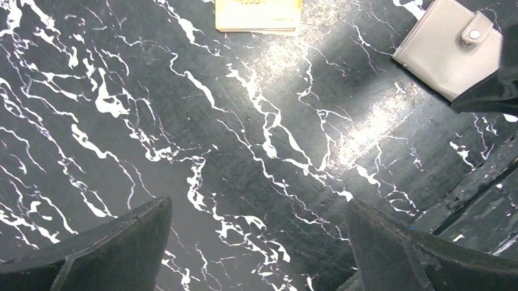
* **end effector to the taupe wallet at (449, 49) axial (cm):** 20.9
* **lateral move to align with the taupe wallet at (449, 49) (cm):** right 19.9
